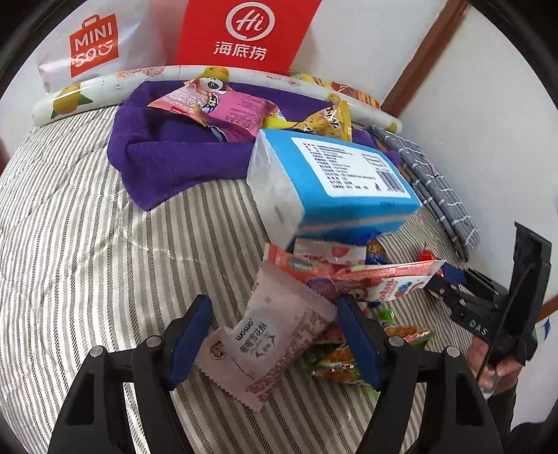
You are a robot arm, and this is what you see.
Q: Compared with pixel (126, 240), is pixel (182, 99) closer to the camera?
A: No
Q: Is pixel (257, 75) further away from the camera than pixel (406, 149)?
A: No
Q: How distant is pixel (370, 346) from pixel (420, 357) (mm)? No need to be exact. Don't use digits.
A: Twenty-three millimetres
Q: Now determine: pixel (370, 346) or pixel (383, 121), which is farther from the camera?
A: Pixel (383, 121)
Q: please estimate depth for pixel (420, 357)
I need it in mm. No need to be exact. Don't use digits.
A: Sixty millimetres
Q: how far away is pixel (126, 240) from pixel (406, 149)
I need it in mm. No need to be exact. Don't use digits.
A: Five hundred forty-six millimetres
Q: Now find how far pixel (383, 121) is from pixel (257, 75). I need it in mm. No need to be exact. Don't use digits.
A: Three hundred sixty-five millimetres
